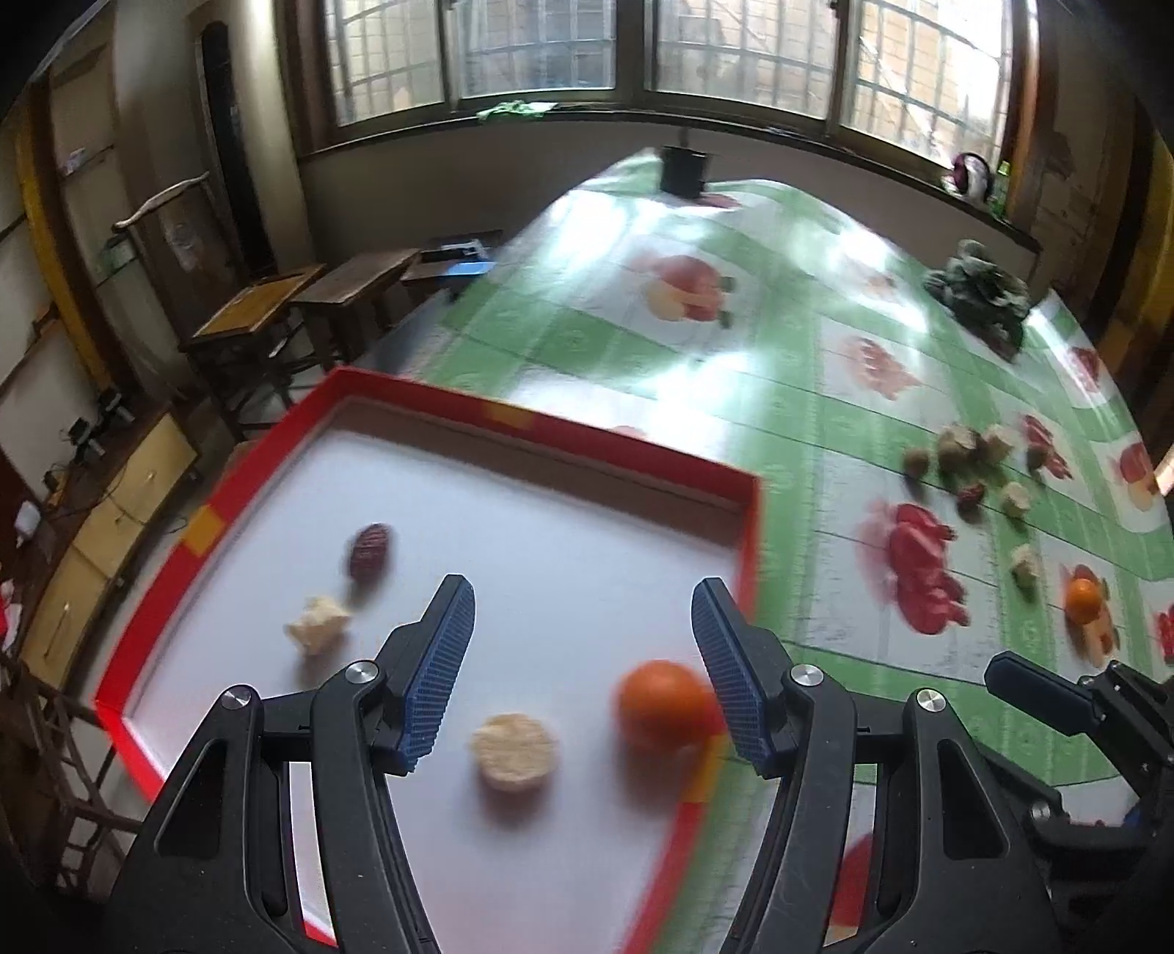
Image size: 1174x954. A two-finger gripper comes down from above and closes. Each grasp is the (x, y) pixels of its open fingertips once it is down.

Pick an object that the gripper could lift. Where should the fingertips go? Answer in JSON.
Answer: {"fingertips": [[468, 797], [564, 710]]}

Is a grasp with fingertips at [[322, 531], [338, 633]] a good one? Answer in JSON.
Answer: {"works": false, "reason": "misses"}

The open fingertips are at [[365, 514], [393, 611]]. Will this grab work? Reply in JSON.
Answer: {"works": true}

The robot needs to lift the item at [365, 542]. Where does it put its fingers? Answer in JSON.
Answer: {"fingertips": [[327, 539], [432, 579]]}

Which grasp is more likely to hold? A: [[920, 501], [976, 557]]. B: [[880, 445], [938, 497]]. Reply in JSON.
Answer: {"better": "B", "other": "misses"}

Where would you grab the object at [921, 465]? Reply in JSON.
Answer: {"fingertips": [[886, 448], [935, 494]]}

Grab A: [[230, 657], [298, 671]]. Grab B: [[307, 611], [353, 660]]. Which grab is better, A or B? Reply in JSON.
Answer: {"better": "B", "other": "finger_hits_object"}

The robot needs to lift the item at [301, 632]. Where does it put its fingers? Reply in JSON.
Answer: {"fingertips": [[313, 578], [352, 700]]}

